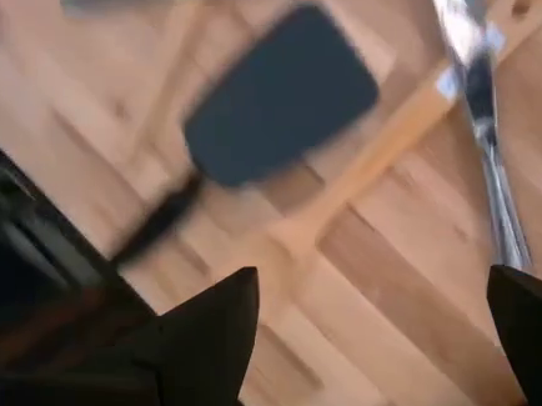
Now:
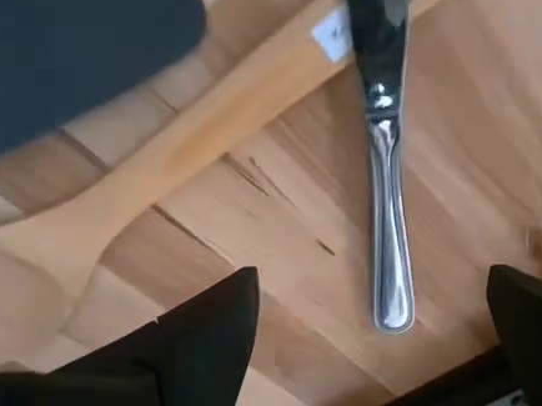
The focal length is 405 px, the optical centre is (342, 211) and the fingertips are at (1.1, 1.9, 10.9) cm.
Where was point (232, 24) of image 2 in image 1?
[392, 92]
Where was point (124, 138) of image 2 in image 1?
[335, 166]
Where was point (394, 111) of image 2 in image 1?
[488, 122]
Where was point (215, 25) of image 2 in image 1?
[384, 95]
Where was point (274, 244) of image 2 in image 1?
[423, 232]
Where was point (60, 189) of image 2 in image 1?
[301, 199]
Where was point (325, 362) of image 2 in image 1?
[472, 341]
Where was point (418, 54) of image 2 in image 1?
[507, 91]
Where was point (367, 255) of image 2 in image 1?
[494, 239]
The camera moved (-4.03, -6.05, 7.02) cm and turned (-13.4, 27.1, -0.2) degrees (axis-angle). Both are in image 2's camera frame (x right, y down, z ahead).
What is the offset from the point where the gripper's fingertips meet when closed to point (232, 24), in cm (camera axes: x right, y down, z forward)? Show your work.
Match in image 1: (392, 92)
Lens distortion: small
Without the rotation = (392, 92) rotated by (13.4, -27.1, 0.2) degrees = (188, -34)
Parallax in y = -34 - 24 = -58 px
Pixels from centre = -34 - 211 = -245 px
Depth = (focal length * move down - pixels from centre * move ahead) / parallax = (405 * (-6.05) - (-245) * 7.02) / (-58) = (-2450.25 - (-1719.9)) / (-58) = -730.35 / (-58) = 12.6 cm
Right of the camera = (x - centre x) * depth / focal length = (232 - 342) * 12.6 / 405 = -3.4 cm
Down from the camera = (y - centre y) * depth / focal length = (24 - 211) * 12.6 / 405 = -5.8 cm
Offset = (right, down, depth) - fingertips = (-3.4, -5.8, 12.6) - (1.1, 1.9, 10.9) = (-4.5, -7.7, 1.7) cm
Would the fingertips close on that exact spot? no
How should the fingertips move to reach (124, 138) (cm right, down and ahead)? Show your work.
Match in image 1: (335, 166)
Lens distortion: small
Without the rotation = (335, 166) rotated by (13.4, -27.1, 0.2) degrees = (118, 50)
Parallax in y = 50 - 138 = -88 px
Pixels from centre = 50 - 211 = -161 px
Depth = (focal length * move down - pixels from centre * move ahead) / parallax = (405 * (-6.05) - (-161) * 7.02) / (-88) = (-2450.25 - (-1130.22)) / (-88) = -1320.03 / (-88) = 15.0 cm
Right of the camera: about -8.2 cm
Down from the camera: about -2.8 cm
Offset = (right, down, depth) - fingertips = (-8.2, -2.8, 15.0) - (1.1, 1.9, 10.9) = (-9.3, -4.7, 4.1) cm
Would the fingertips close on that exact spot? no
